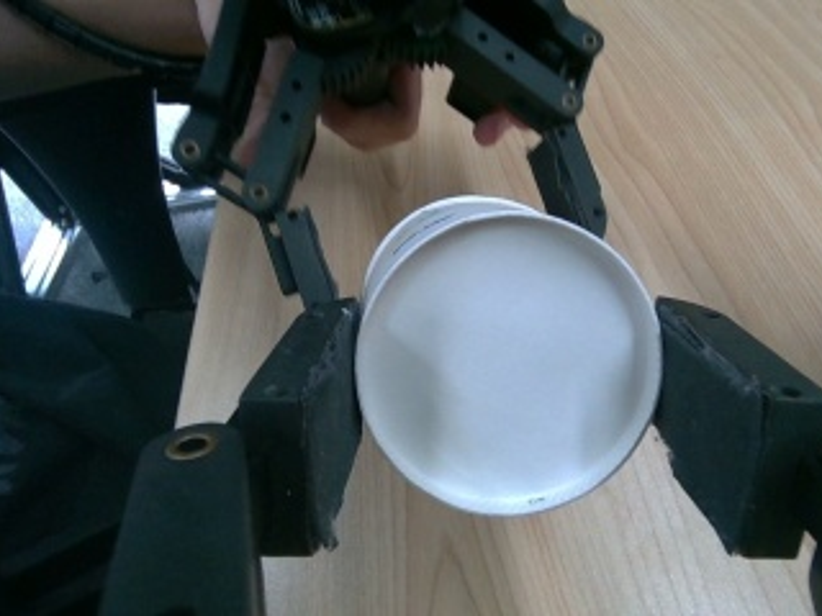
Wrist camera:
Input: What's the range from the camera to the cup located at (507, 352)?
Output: Estimated at 9.1 cm.
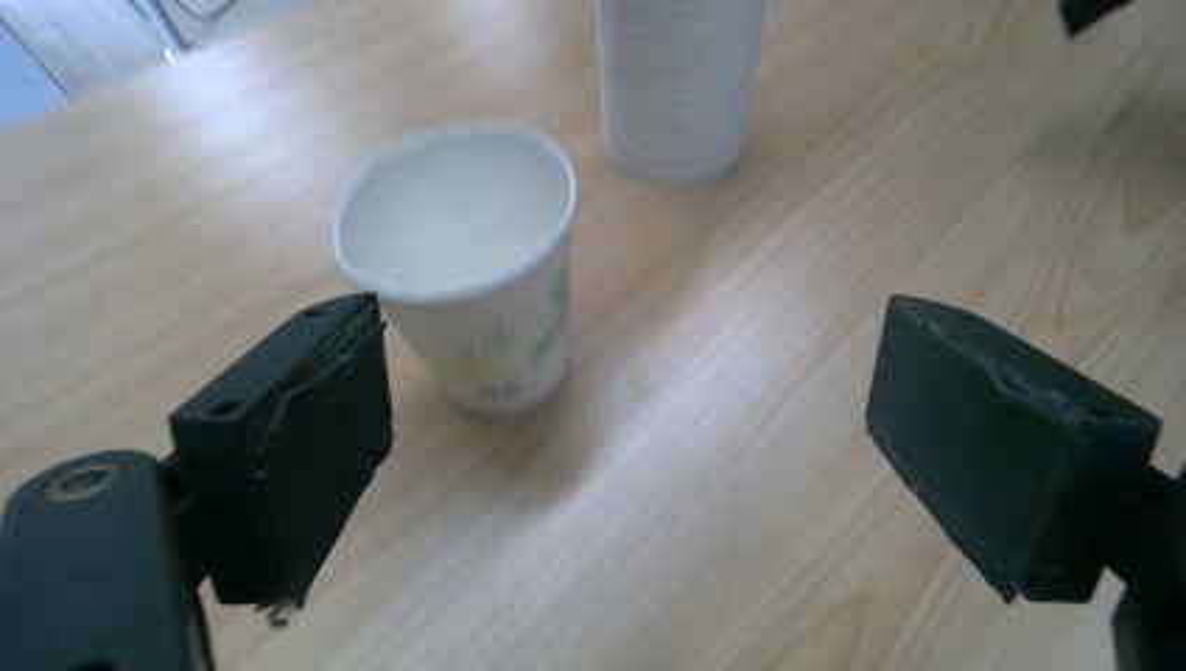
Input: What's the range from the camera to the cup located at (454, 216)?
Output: Estimated at 20.5 cm.
